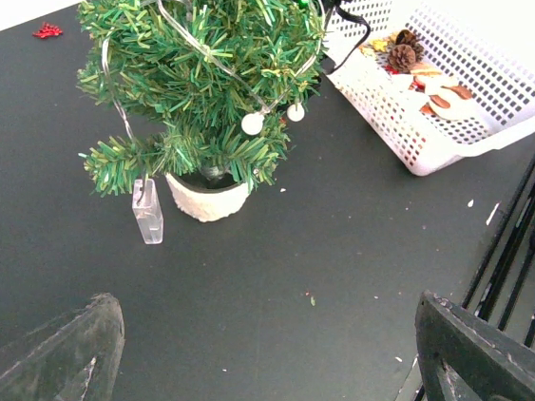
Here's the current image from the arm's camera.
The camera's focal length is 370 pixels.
Determine whether the pine cone at pixel column 402, row 57 is wider than 2 inches.
[A] Yes
[B] No
=> B
Of the white ball at pixel column 252, row 124 and the pine cone at pixel column 402, row 57, which has the smaller depth?
[A] the pine cone
[B] the white ball
=> B
How far does the white basket lie from the point of view of this shot?
[A] 39 inches
[B] 21 inches
=> B
